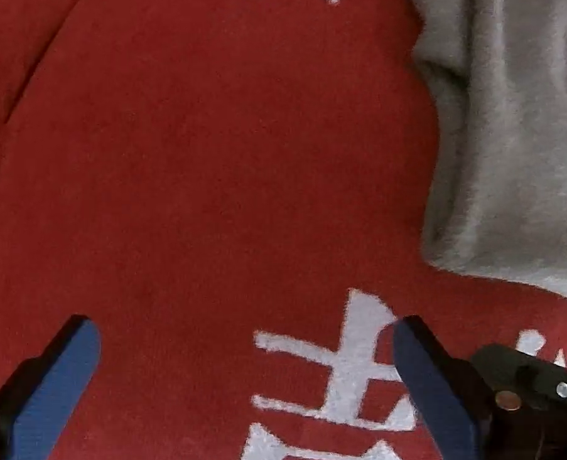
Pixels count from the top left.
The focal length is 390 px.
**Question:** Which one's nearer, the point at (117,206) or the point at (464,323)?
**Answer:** point at (117,206)

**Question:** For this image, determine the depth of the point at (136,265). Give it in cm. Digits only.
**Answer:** 14.8

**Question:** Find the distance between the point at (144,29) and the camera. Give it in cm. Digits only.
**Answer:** 15.6

